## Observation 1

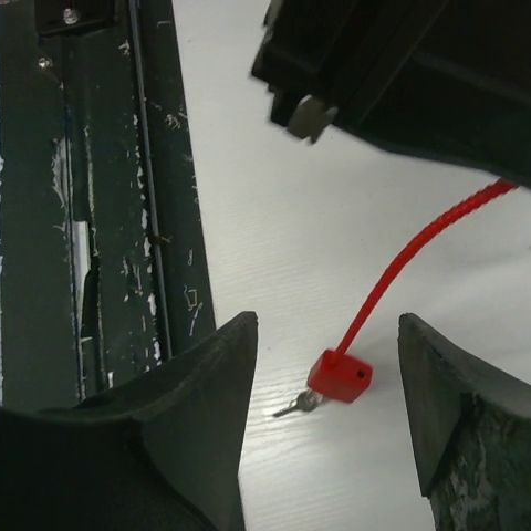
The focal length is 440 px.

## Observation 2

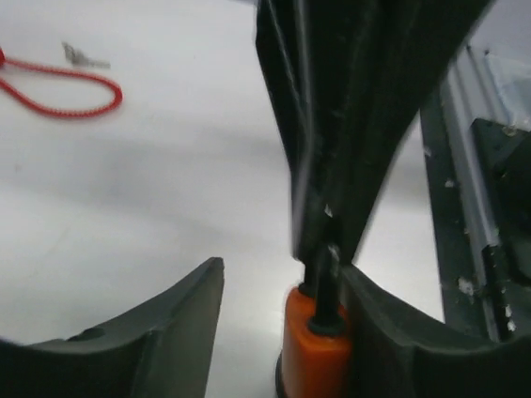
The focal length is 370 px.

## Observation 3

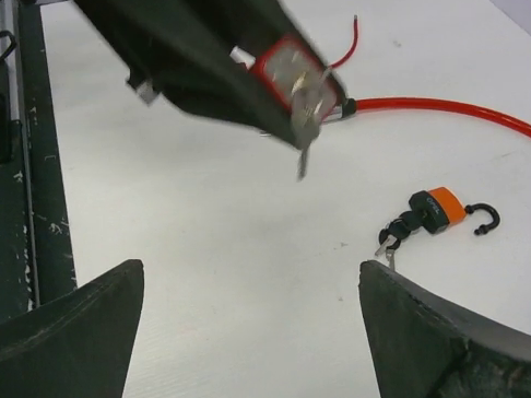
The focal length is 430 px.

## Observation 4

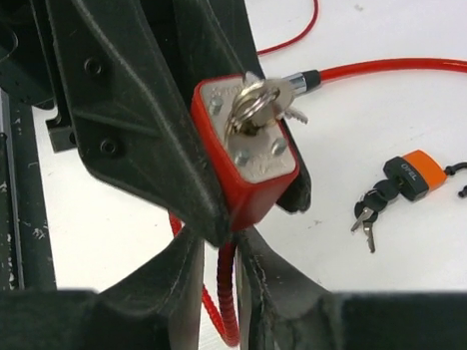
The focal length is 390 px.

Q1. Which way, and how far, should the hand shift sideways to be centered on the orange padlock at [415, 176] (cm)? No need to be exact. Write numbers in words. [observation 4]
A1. Nineteen centimetres right.

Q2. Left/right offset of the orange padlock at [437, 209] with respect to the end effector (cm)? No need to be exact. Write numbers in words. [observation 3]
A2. Nineteen centimetres right.

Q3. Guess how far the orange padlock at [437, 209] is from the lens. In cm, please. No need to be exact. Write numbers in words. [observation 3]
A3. Forty-four centimetres.

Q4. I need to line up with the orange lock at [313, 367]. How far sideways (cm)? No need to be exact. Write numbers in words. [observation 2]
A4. One centimetre right.

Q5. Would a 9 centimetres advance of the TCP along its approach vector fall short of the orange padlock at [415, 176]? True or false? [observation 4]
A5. True.

